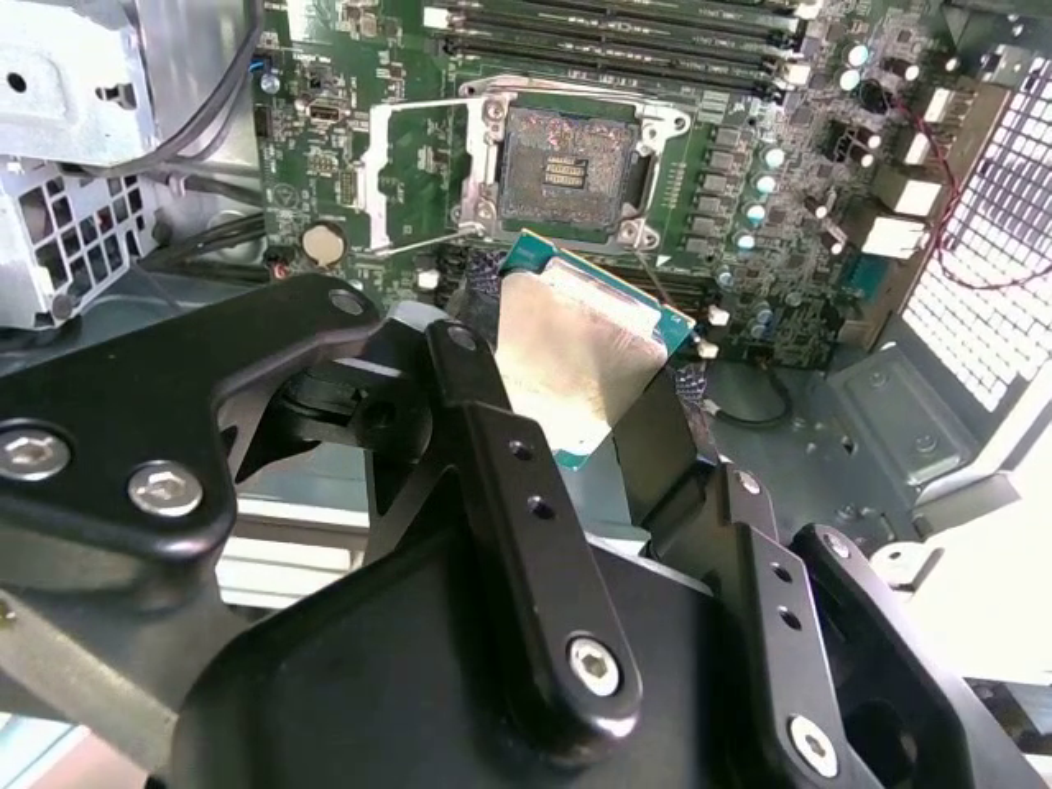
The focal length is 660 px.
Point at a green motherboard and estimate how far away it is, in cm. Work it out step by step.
Location: (651, 135)
Edges: (265, 184), (870, 184)
Size in pixels = 870 - 265 = 605 px
Actual size ≈ 28.5 cm
Distance from the camera = focal length · actual size / size in pixels = 660 · 28.5 / 605 = 31.1 cm
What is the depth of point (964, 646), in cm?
26.4
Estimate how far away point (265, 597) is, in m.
0.253
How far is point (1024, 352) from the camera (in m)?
0.230
